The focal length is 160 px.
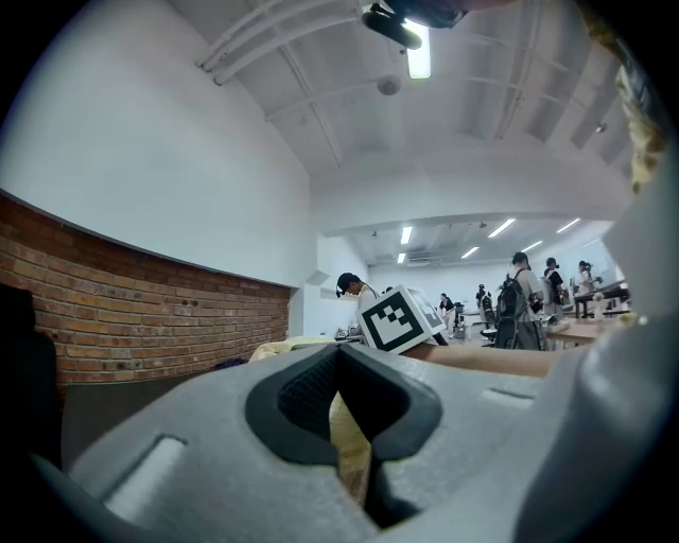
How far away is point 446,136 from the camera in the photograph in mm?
1558

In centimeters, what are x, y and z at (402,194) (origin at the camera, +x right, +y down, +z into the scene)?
(76.3, -88.3, 172.4)

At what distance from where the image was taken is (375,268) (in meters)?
5.698

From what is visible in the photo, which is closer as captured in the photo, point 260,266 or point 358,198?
point 260,266

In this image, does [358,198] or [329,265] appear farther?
[329,265]

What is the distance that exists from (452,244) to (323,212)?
15.017ft

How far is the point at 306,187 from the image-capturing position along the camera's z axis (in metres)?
2.040

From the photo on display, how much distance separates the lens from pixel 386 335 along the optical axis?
155 millimetres

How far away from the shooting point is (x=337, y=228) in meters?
1.908

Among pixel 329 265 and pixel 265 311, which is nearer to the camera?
pixel 265 311

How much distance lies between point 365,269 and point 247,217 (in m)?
4.714

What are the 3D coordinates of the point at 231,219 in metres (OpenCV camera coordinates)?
(-0.746, -0.352, 0.979)

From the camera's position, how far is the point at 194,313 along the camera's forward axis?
2.613 feet

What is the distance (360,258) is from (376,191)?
10.765 feet

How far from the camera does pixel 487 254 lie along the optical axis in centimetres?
443.9

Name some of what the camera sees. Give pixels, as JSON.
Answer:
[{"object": "garment", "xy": [347, 439]}]

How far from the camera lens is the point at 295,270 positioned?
173.6 cm

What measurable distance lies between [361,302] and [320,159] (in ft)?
6.226
